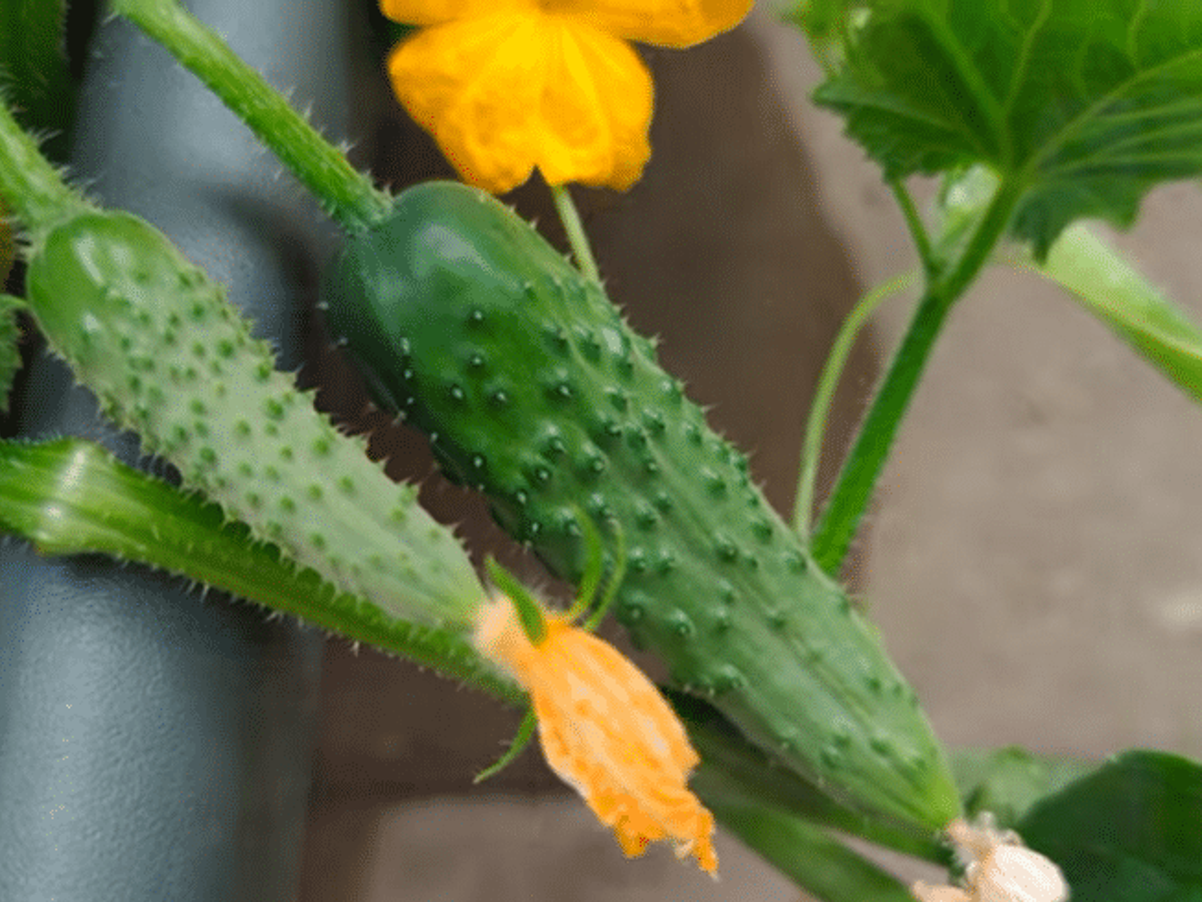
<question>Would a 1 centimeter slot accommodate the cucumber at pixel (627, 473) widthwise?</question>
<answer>nope</answer>
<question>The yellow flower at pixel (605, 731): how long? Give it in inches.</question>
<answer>1.7 inches</answer>
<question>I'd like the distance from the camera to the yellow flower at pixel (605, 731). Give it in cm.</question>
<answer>27.4 centimeters</answer>
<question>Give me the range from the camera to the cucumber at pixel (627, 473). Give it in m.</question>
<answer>0.297 meters</answer>
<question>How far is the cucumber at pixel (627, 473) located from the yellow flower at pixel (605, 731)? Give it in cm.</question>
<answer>3.9 centimeters</answer>
